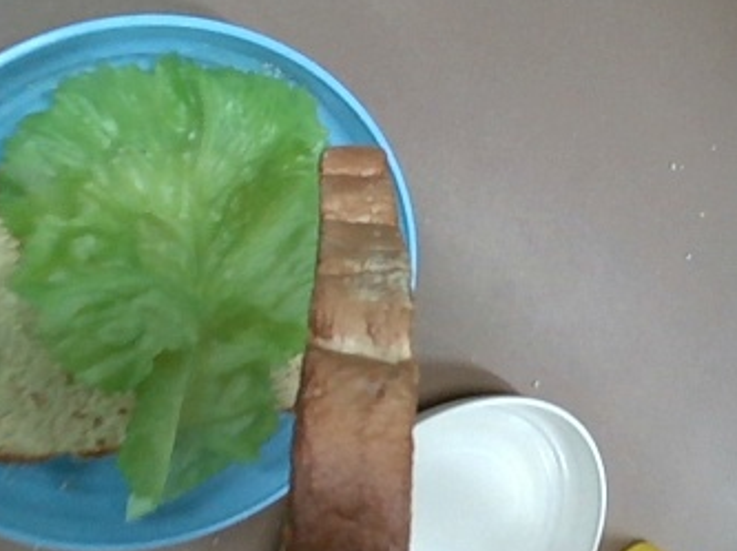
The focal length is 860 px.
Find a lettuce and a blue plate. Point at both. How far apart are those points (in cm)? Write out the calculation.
Lettuce: at (160, 193), depth ≈ 24.8 cm
Blue plate: at (60, 503), depth ≈ 31.7 cm
Offset in the image plane ≈ 12.1 cm
Depth offset = 31.7 - 24.8 = 6.9 cm
Distance = sqrt(offset in the image plane^2 + depth offset^2) = sqrt(12.1^2 + 6.9^2) = 13.9 cm
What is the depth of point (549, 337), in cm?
44.7
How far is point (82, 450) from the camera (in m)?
0.30
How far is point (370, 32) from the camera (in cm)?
33.2
